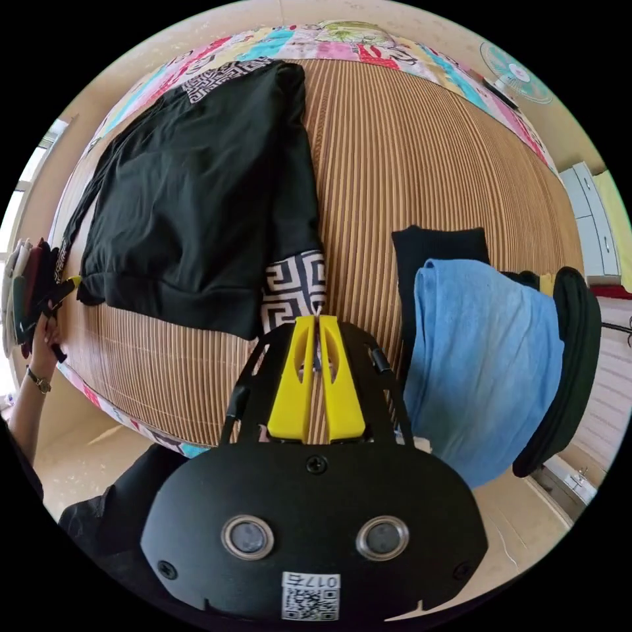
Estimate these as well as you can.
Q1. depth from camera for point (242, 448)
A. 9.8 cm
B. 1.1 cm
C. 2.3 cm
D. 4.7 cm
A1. D

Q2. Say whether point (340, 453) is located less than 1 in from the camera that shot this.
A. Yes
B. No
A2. B

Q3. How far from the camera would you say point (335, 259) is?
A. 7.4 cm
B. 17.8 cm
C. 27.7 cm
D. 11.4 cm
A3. B

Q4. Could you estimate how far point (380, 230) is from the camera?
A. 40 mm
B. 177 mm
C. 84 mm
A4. B

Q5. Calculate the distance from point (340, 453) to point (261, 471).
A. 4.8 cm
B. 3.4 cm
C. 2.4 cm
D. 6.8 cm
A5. C

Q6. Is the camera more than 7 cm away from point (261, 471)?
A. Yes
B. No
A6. B

